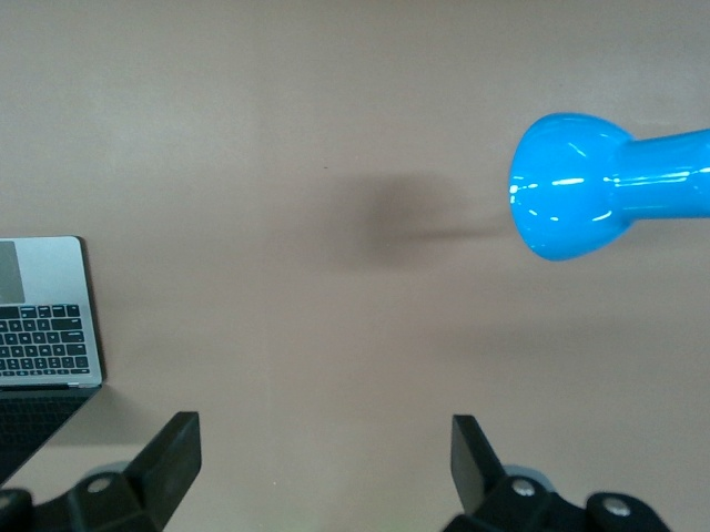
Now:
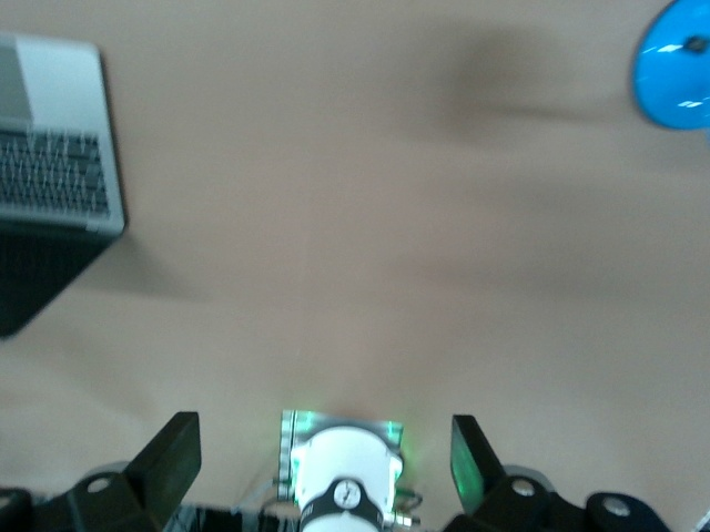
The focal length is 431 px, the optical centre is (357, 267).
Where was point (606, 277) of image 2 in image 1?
[548, 366]
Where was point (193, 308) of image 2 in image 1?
hidden
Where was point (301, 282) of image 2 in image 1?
[268, 411]
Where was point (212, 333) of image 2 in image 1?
hidden
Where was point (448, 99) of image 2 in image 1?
[368, 235]
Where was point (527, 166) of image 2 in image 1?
[448, 279]
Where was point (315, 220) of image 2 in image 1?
[273, 351]
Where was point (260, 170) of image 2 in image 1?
[219, 314]
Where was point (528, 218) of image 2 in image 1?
[462, 323]
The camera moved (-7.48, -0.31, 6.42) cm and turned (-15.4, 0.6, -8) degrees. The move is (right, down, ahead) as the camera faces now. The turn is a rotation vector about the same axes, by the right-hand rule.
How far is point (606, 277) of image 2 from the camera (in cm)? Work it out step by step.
Match in image 1: (548, 366)
Lens distortion: small
With the camera's turn undone = (548, 366) rotated by (15.4, -0.6, 8) degrees = (529, 273)
Shift in x = 529 - 606 = -77 px
Pixels from centre = 529 - 357 = 172 px
Depth = (focal length * move right - pixels from centre * move ahead) / shift = (431 * (-7.48) - 172 * 6.42) / (-77) = (-3223.88 - 1104.24) / (-77) = -4328.12 / (-77) = 56.2 cm
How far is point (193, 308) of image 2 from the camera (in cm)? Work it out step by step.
Match in image 1: hidden, so can't triangulate
Estimated depth: about 60.3 cm
